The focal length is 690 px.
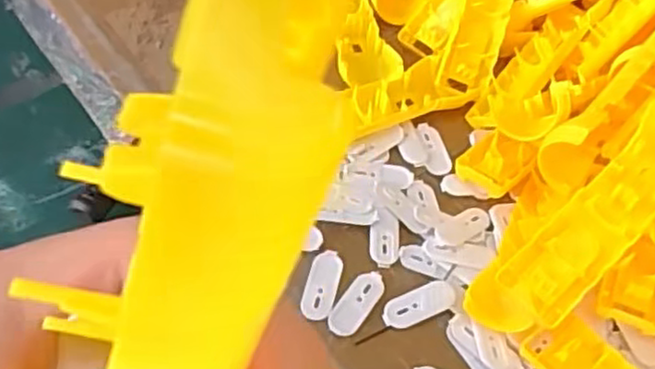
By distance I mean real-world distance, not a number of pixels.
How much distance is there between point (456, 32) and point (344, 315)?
0.846 feet

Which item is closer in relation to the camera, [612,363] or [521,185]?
[612,363]

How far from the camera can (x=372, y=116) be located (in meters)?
0.527

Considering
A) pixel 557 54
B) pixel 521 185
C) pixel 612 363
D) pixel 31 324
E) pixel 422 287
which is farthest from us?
pixel 557 54

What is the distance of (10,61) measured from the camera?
0.578 metres

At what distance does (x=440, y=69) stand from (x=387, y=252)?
17.3cm

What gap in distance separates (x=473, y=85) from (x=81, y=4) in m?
0.349

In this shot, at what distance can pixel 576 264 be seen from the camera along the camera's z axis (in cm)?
39.3

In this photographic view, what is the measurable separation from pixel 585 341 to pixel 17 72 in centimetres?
47.9

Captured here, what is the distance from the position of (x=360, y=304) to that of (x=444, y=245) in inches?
2.87

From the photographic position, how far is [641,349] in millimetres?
434

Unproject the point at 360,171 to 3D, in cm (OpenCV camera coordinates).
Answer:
(2.4, -1.0, 50.6)

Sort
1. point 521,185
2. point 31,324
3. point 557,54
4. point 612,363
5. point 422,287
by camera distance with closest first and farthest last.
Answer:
point 31,324 → point 612,363 → point 422,287 → point 521,185 → point 557,54

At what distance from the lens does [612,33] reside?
0.540 meters

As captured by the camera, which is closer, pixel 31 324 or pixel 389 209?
pixel 31 324

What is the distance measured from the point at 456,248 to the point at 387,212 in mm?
54

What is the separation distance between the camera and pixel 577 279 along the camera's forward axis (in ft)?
1.282

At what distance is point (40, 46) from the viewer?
584mm

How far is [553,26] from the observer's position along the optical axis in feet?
1.893

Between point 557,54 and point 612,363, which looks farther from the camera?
point 557,54

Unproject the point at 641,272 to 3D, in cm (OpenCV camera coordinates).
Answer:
(20.0, 5.6, 43.9)

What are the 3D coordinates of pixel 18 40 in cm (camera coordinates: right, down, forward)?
(-26.4, -12.4, 59.0)

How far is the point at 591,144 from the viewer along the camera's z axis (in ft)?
1.525
